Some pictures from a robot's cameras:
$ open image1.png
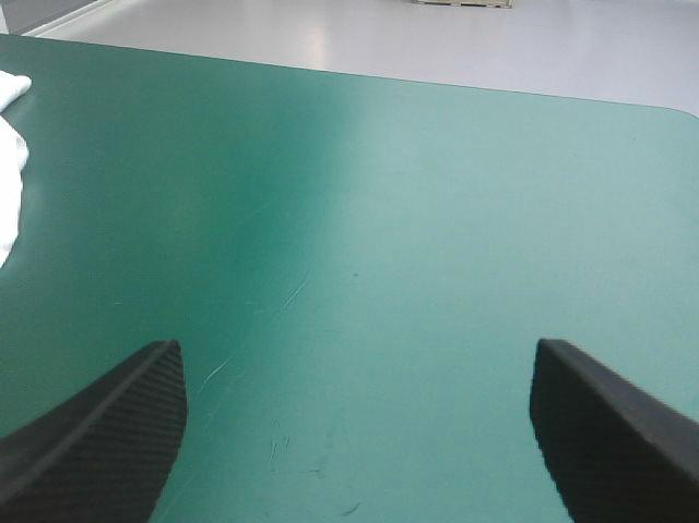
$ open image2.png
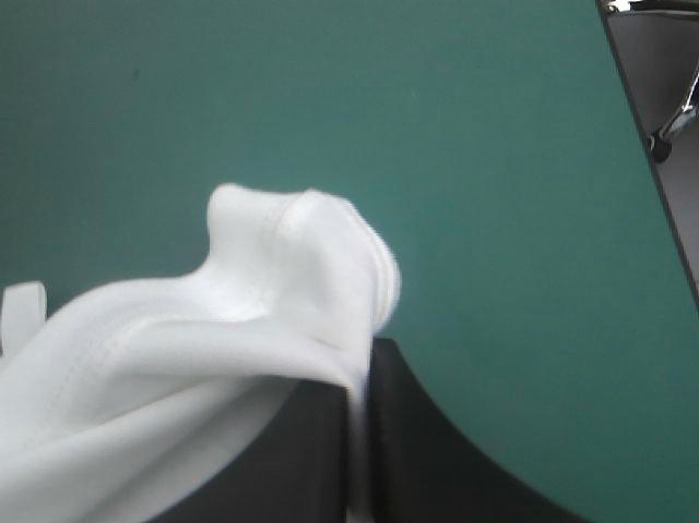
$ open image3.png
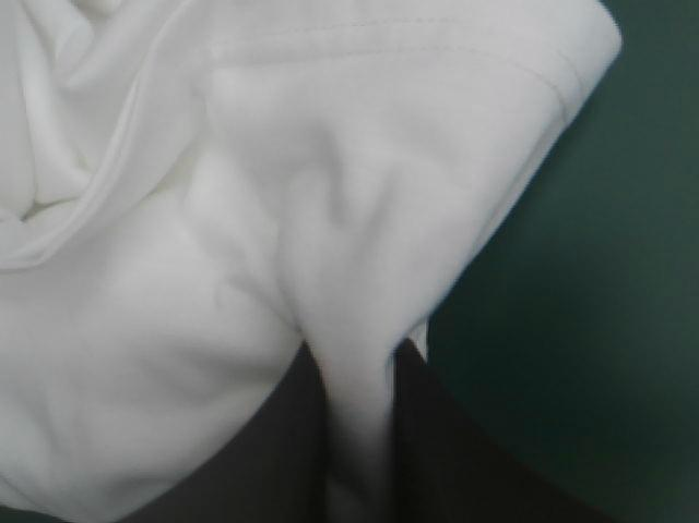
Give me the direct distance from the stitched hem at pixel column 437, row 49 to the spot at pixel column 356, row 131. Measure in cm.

Roughly 2.9 centimetres

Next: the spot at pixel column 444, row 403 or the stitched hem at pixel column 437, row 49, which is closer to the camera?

The spot at pixel column 444, row 403

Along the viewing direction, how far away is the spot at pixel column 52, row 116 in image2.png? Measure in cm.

Roughly 16.1 centimetres

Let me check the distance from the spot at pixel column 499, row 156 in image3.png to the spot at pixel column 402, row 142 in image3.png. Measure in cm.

Roughly 2.3 centimetres

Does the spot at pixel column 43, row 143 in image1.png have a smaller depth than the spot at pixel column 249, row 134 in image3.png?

No

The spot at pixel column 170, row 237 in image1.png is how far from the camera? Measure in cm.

Roughly 38.5 centimetres

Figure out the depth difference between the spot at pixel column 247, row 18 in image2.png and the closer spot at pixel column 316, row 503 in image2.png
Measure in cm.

Roughly 11.5 centimetres

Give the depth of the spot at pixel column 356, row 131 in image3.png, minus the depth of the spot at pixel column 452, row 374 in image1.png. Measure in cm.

-16.7 centimetres

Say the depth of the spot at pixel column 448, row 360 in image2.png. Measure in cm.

Roughly 16.6 centimetres

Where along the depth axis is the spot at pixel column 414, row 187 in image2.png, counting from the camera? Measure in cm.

Roughly 17.6 centimetres

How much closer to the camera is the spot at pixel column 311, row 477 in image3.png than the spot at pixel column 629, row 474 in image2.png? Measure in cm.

9.8 centimetres

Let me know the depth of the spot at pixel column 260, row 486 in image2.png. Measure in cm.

Roughly 6.7 centimetres

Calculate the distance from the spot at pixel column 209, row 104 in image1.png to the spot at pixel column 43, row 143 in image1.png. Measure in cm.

Roughly 16.4 centimetres

